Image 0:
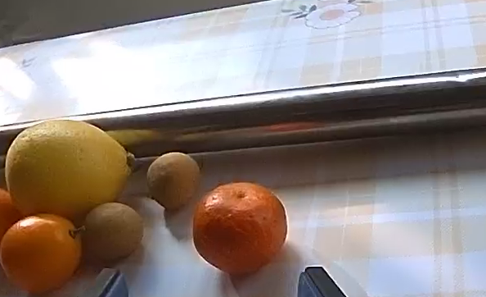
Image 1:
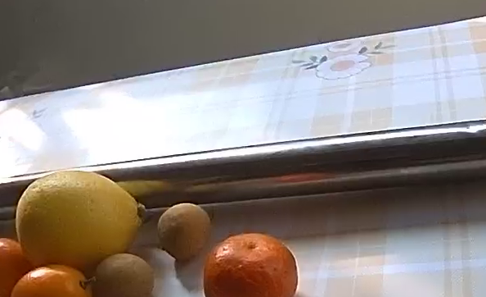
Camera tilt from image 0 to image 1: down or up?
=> Up
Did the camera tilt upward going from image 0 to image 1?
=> Yes
